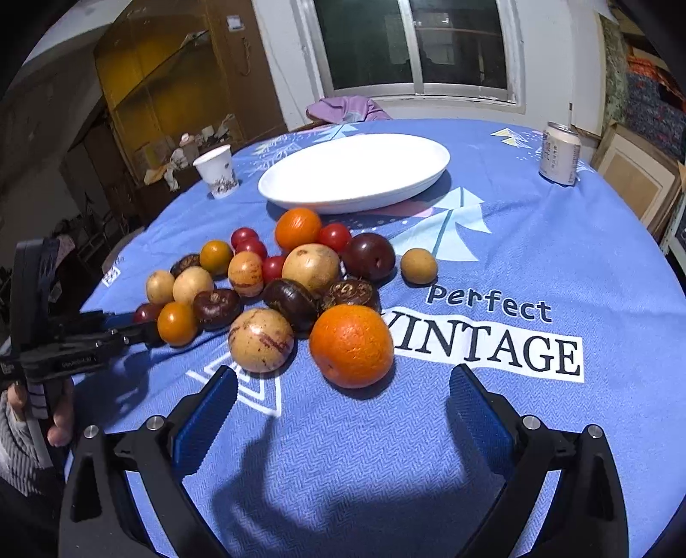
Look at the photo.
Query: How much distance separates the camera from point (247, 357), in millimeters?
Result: 152
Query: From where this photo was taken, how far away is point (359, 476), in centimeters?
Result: 11.2
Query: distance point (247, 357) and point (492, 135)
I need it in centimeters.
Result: 60.0
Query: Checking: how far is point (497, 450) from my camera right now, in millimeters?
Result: 63
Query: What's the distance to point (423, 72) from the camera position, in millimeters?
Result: 1018
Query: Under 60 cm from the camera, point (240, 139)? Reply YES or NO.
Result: NO.
